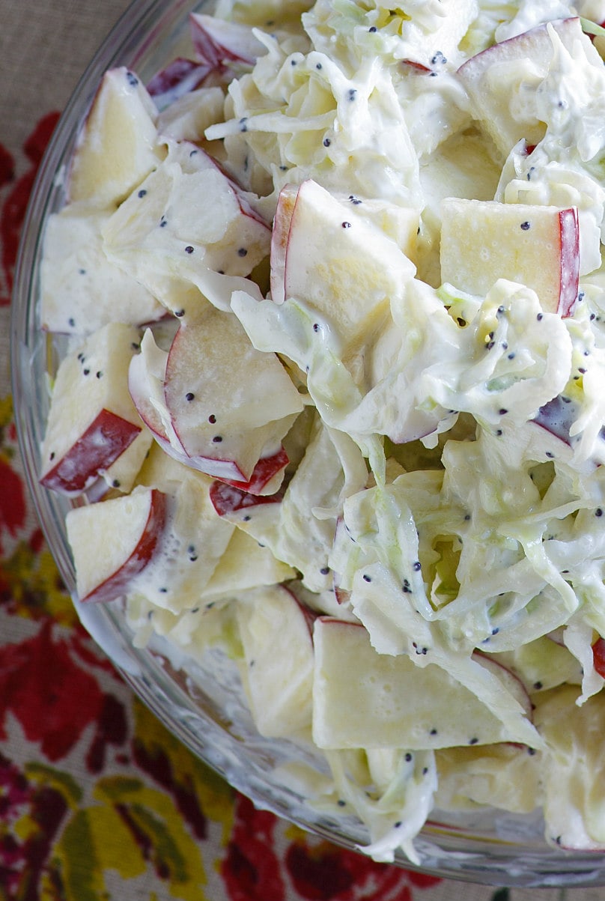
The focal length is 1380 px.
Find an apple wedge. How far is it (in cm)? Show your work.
Location: (389, 698)
Endpoints: (315, 671), (506, 740)
Apparent size = √((506 − 315)² + (740 − 671)²) = 203 px
Real size ≈ 3.3 cm
Depth = focal length × real size / apparent size = 1380 × 3.3 / 203 = 22.4 cm
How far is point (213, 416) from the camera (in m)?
0.208
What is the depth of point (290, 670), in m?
0.234
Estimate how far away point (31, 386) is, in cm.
26.1
